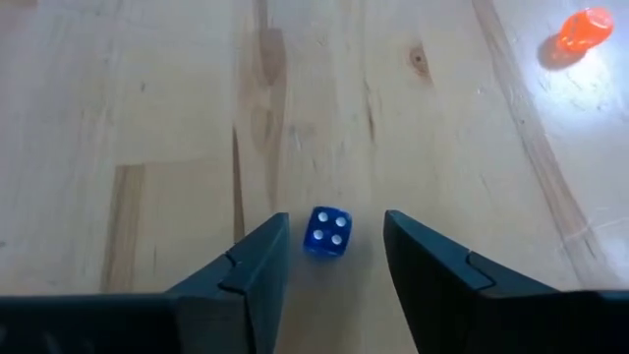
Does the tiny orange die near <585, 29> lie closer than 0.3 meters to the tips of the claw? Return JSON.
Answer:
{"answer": true}
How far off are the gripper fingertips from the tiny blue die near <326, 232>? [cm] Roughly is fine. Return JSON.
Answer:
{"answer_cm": 1}
